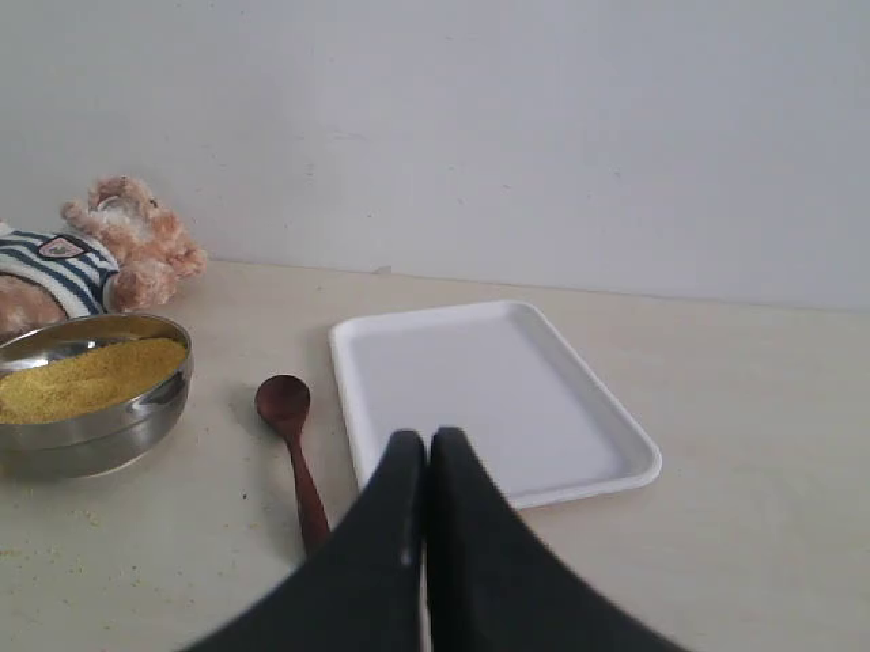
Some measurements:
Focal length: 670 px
Q1. I need to know whether the tray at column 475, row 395 is less than 310 mm from the hand's fingertips. Answer in JSON.
A1. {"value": false}

Q2. My fingers vs the spoon: how far apart, left to right? I need it in millimeters. Answer in JSON. Use signs: + is right.
A2. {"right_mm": -91}

Q3. What is the remaining forward travel for the fingers to reach the spoon? I need it in millimeters. Answer in JSON.
A3. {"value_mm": 295}

